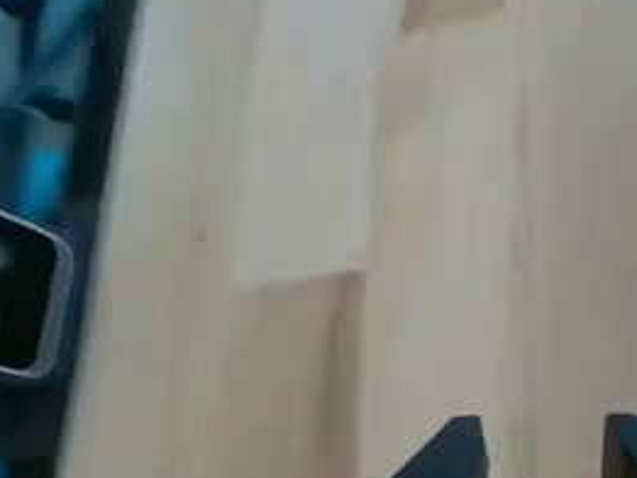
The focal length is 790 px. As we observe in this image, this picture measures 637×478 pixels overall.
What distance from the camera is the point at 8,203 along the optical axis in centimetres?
25.3

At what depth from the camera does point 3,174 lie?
0.851 feet

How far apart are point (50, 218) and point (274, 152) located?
82mm

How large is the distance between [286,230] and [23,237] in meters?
0.07

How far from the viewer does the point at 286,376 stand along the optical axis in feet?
0.67

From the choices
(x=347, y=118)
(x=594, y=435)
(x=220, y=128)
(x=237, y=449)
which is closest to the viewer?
(x=594, y=435)

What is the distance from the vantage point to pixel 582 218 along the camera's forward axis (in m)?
0.18

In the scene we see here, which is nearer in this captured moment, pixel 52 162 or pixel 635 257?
pixel 635 257

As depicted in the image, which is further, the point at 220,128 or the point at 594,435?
the point at 220,128

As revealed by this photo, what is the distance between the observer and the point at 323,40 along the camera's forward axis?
24.5 centimetres

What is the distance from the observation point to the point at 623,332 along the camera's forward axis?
0.526ft

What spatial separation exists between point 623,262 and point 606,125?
1.40 inches

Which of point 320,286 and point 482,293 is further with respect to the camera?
point 320,286

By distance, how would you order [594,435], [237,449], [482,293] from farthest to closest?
[237,449]
[482,293]
[594,435]

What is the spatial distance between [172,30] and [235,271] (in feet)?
0.33

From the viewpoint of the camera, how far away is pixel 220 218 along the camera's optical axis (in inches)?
9.40

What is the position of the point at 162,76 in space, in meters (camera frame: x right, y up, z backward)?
(-0.048, 0.052, -0.277)

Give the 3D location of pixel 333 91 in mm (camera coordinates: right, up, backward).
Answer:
(5, 42, -235)

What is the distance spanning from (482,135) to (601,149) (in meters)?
0.03

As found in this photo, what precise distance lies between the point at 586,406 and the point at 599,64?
0.280 ft

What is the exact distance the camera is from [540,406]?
16.4 cm

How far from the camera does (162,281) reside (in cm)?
24.1

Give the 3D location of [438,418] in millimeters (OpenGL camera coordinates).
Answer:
(27, -41, -177)
